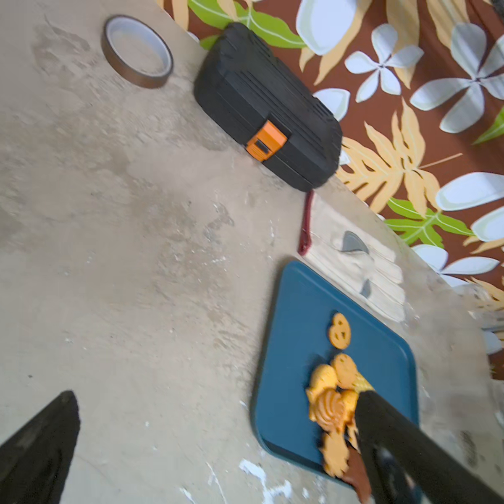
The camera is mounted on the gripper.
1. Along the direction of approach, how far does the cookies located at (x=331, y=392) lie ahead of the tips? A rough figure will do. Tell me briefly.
Approximately 165 millimeters.
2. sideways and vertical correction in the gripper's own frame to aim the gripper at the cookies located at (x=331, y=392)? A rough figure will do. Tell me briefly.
You'd move 135 millimeters right and 206 millimeters down.
